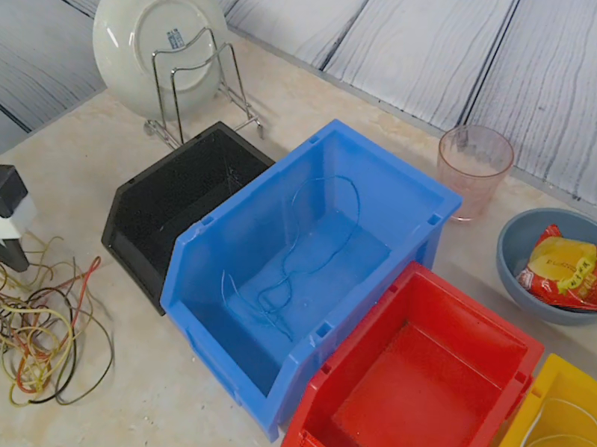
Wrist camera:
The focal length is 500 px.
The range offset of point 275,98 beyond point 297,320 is 202 mm.
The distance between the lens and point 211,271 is 471 mm.
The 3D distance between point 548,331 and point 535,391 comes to 121 mm.
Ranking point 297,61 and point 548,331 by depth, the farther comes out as point 297,61.
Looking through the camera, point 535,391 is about 379 mm away.
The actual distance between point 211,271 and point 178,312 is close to 47 mm.
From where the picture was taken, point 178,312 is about 449 mm away.
